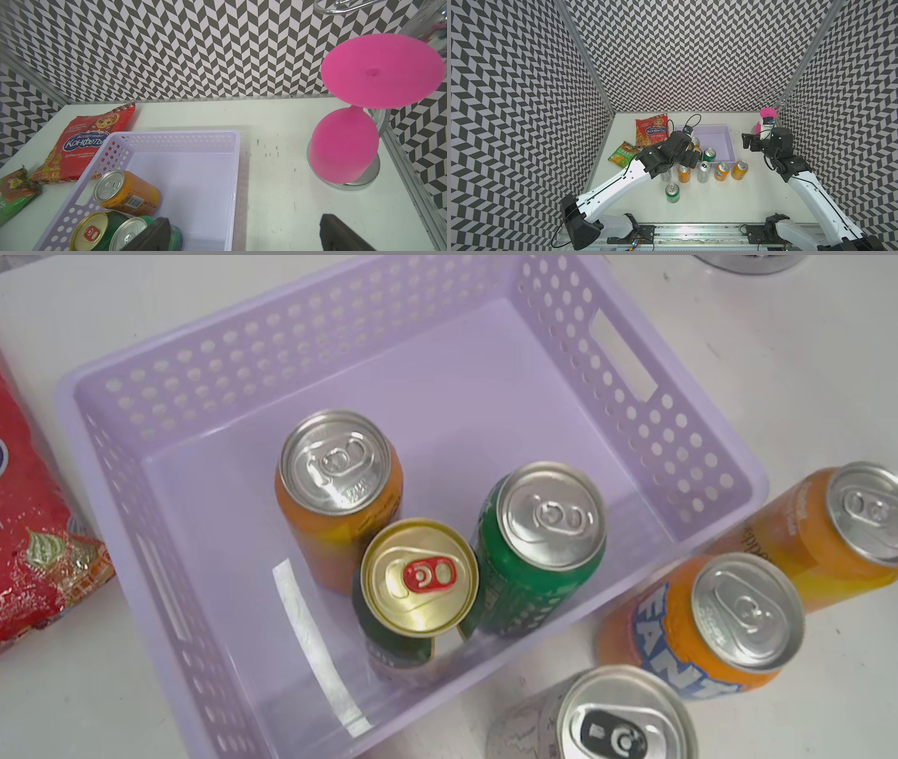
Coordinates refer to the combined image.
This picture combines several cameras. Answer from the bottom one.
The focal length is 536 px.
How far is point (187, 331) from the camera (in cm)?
33.1
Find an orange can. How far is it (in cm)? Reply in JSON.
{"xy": [338, 474], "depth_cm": 26.9}
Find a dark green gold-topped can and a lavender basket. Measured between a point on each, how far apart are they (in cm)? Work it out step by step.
Dark green gold-topped can: at (418, 575), depth ≈ 25.7 cm
Lavender basket: at (297, 301), depth ≈ 35.3 cm
Offset across the image ≈ 18.1 cm
Depth offset = 35.3 - 25.7 = 9.6 cm
Straight-line distance = √(offset across the image² + depth offset²) = √(18.1² + 9.6²) = 20.5 cm
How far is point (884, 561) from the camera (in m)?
0.27
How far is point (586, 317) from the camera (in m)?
0.39
